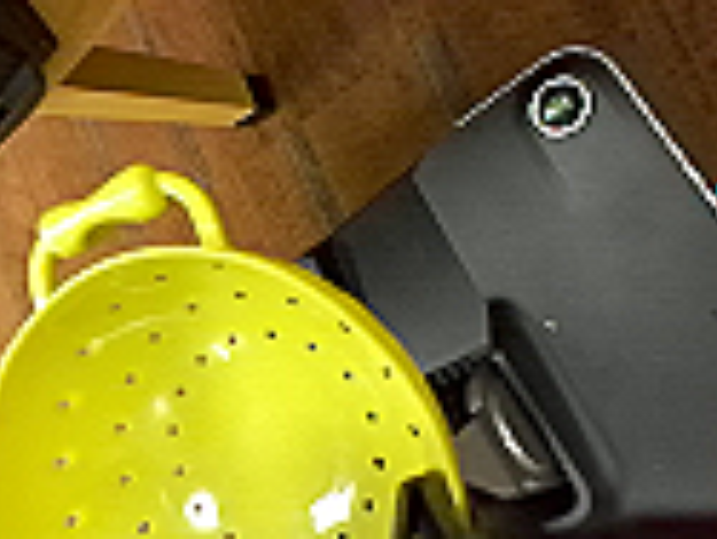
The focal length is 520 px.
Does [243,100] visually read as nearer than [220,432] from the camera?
No

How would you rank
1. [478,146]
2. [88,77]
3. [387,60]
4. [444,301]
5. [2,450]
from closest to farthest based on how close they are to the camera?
[2,450] < [478,146] < [444,301] < [88,77] < [387,60]

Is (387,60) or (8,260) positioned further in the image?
(8,260)

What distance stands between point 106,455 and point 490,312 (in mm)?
448

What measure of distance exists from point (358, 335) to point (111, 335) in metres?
0.08

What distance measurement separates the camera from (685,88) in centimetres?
67.2

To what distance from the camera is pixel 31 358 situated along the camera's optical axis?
0.495ft

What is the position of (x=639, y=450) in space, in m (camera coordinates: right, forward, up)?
(0.264, 0.486, -0.170)

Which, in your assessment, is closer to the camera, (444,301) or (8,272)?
(444,301)

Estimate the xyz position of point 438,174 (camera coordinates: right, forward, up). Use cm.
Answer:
(9.0, 58.2, 10.7)

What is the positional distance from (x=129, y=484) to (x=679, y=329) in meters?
0.46

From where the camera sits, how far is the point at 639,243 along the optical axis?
1.538 ft

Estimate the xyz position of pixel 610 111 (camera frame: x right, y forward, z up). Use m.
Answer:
(0.230, 0.470, 0.144)

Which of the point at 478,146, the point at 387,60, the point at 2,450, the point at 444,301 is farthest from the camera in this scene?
the point at 387,60

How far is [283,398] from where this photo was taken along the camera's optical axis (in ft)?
0.54

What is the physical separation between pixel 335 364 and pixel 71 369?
3.16 inches

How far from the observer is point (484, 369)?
1.711 feet

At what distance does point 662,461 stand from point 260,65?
944mm

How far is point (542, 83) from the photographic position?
0.50 meters

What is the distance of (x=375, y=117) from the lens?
926mm

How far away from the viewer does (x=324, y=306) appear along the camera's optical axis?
0.15m

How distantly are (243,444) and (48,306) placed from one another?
0.233 ft

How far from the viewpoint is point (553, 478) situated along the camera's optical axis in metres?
0.49
